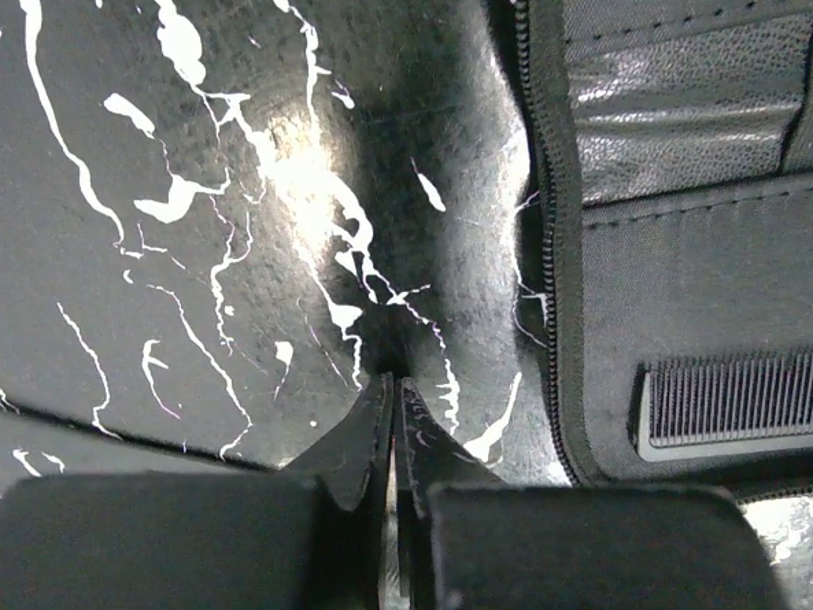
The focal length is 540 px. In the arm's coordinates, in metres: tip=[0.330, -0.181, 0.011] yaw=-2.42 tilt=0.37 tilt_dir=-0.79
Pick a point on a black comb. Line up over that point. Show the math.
Black comb: at (758, 403)
Spot straight below the gripper: (392, 388)
Error right in the image ≈ 0.092 m
Error up in the image ≈ 0.009 m (measured in the arm's xy plane; from this camera angle, the point appears below the landing spot)
Image right, in the arm's axes = (cos(yaw), sin(yaw)) = (cos(-2.42), sin(-2.42)) = (-0.751, -0.661)
Image up, in the arm's axes = (-sin(yaw), cos(yaw)) = (0.661, -0.751)
Move = error right × image right + error up × image up = 0.092 × (-0.751, -0.661) + 0.009 × (0.661, -0.751) = (-0.063, -0.068) m
New position = tip + move = (0.330, -0.181) + (-0.063, -0.068) = (0.267, -0.249) m
Length of the move = √((-0.063)² + (-0.068)²) = 0.093 m
Lined up before the move (within 0.02 m)? 0.093 ≥ 0.02, so no
